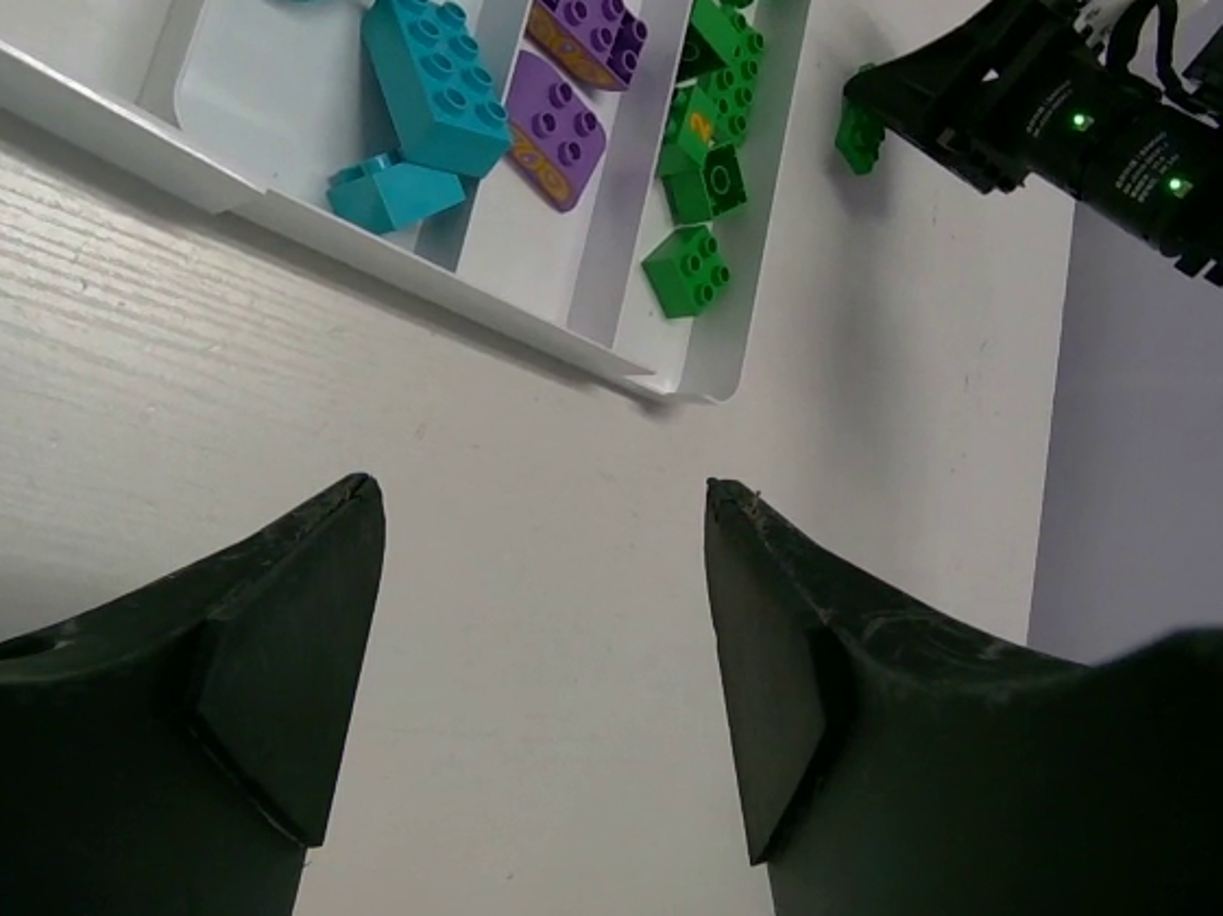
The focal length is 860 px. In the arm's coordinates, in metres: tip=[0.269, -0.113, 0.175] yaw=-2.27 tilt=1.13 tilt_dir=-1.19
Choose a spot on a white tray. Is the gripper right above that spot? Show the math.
White tray: pixel (116, 22)
Going straight down, the gripper lands at: (187, 468)
Offset right in the picture ≈ -0.026 m
Offset up in the picture ≈ 0.130 m
Picture right, in the arm's axes = (cos(yaw), sin(yaw)) = (cos(-2.27), sin(-2.27)) = (-0.644, -0.765)
Picture up, in the arm's axes = (-sin(yaw), cos(yaw)) = (0.765, -0.644)
Move = offset right * picture right + offset up * picture up = -0.026 * (-0.644, -0.765) + 0.130 * (0.765, -0.644) = (0.116, -0.064) m
Target = tip + move = (0.269, -0.113) + (0.116, -0.064) = (0.385, -0.177) m
Length of the move = sqrt(0.116^2 + (-0.064)^2) = 0.132 m
Lined up (within 0.02 m)? 0.132 >= 0.02, so no
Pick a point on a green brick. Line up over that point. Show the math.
Green brick: pixel (687, 271)
Going straight down, the gripper lands at: (187, 468)
Offset right in the picture ≈ 0.207 m
Offset up in the picture ≈ 0.084 m
Picture right, in the arm's axes = (cos(yaw), sin(yaw)) = (cos(-2.27), sin(-2.27)) = (-0.644, -0.765)
Picture up, in the arm's axes = (-sin(yaw), cos(yaw)) = (0.765, -0.644)
Move = offset right * picture right + offset up * picture up = 0.207 * (-0.644, -0.765) + 0.084 * (0.765, -0.644) = (-0.069, -0.212) m
Target = tip + move = (0.269, -0.113) + (-0.069, -0.212) = (0.200, -0.325) m
Length of the move = sqrt((-0.069)^2 + (-0.212)^2) = 0.223 m
Lined up to begin with (within 0.02 m)? 0.223 >= 0.02, so no
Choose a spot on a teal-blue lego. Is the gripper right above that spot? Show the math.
Teal-blue lego: pixel (437, 81)
Going straight down, the gripper lands at: (187, 468)
Offset right in the picture ≈ 0.058 m
Offset up in the picture ≈ 0.123 m
Picture right, in the arm's axes = (cos(yaw), sin(yaw)) = (cos(-2.27), sin(-2.27)) = (-0.644, -0.765)
Picture up, in the arm's axes = (-sin(yaw), cos(yaw)) = (0.765, -0.644)
Move = offset right * picture right + offset up * picture up = 0.058 * (-0.644, -0.765) + 0.123 * (0.765, -0.644) = (0.057, -0.124) m
Target = tip + move = (0.269, -0.113) + (0.057, -0.124) = (0.326, -0.237) m
Length of the move = sqrt(0.057^2 + (-0.124)^2) = 0.136 m
Lined up (within 0.02 m)? 0.136 >= 0.02, so no
